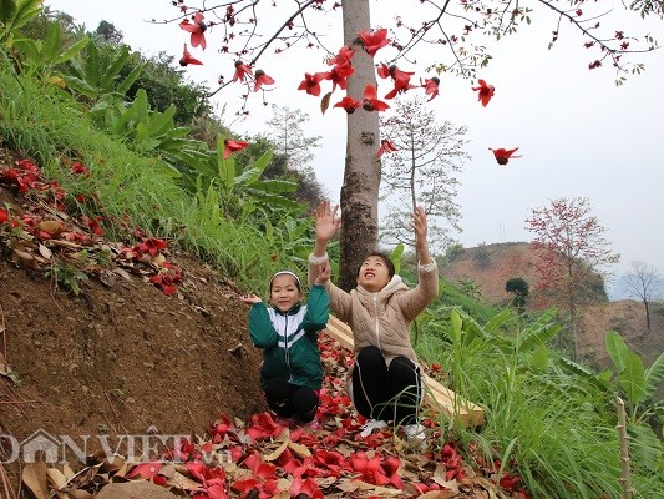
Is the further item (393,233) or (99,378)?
(393,233)

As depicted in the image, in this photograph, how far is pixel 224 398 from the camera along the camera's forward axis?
9.18 ft

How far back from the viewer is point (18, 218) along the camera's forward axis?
2.64 m

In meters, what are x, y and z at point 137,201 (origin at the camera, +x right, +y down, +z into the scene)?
(-1.13, -0.28, 3.64)

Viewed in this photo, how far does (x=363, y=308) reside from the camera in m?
3.07

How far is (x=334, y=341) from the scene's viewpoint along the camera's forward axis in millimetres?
4286

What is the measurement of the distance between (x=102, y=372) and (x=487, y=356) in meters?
2.57

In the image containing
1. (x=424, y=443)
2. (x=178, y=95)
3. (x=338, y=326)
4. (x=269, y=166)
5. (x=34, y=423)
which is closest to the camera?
(x=34, y=423)

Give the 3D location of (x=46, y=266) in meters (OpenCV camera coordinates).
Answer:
(-1.09, 0.06, 2.41)

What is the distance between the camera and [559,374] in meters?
4.29

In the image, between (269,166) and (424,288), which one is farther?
(269,166)

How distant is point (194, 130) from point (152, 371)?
25.5 feet

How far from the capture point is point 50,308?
7.57 feet

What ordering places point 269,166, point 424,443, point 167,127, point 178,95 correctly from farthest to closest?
point 269,166, point 178,95, point 167,127, point 424,443

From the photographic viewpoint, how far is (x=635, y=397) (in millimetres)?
4462

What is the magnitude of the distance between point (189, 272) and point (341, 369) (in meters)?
1.17

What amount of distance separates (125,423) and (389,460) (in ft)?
3.31

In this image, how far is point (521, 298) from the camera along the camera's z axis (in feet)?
47.6

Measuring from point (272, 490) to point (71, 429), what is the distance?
2.23 ft

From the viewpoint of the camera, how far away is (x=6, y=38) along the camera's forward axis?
4.91 metres

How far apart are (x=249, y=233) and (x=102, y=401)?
2236 millimetres

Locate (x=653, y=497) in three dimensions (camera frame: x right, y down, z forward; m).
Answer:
(1.57, 1.21, 3.01)

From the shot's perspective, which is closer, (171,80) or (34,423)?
(34,423)
